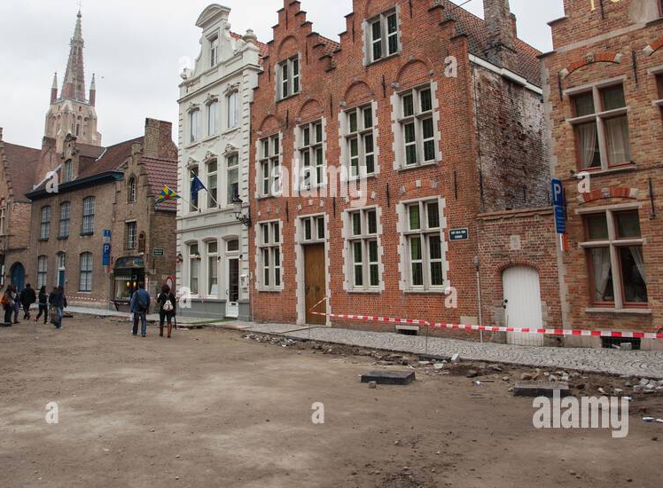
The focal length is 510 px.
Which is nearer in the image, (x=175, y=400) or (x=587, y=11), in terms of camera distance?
(x=175, y=400)

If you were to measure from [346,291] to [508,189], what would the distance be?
664cm

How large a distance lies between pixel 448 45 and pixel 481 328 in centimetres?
893

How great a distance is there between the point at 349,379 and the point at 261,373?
199 cm

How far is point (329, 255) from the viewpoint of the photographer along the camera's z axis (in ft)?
63.7

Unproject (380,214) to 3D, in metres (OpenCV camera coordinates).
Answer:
(1.71, -1.07, 17.96)

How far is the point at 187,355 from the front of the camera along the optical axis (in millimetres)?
13761

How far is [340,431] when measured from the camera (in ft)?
22.7

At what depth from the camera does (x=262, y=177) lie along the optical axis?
2264cm

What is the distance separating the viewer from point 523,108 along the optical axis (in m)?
18.3

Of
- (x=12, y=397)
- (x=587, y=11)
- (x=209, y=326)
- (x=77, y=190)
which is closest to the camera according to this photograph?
(x=12, y=397)

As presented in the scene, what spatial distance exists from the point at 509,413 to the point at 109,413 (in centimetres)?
603

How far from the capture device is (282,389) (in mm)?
9609

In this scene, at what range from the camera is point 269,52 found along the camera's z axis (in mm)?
22830

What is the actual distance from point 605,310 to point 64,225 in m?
33.8

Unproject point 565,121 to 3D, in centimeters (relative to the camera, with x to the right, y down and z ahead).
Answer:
(646, -342, 1423)

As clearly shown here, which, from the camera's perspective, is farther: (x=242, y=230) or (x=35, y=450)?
(x=242, y=230)

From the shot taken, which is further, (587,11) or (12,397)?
(587,11)

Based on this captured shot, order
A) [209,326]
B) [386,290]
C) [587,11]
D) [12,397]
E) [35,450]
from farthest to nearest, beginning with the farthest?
[209,326] → [386,290] → [587,11] → [12,397] → [35,450]

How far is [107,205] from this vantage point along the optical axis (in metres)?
31.8

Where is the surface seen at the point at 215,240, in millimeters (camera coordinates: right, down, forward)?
(-5650, -227, 24782)

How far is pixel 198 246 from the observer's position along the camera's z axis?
2574 centimetres

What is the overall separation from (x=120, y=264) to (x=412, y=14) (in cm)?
2174
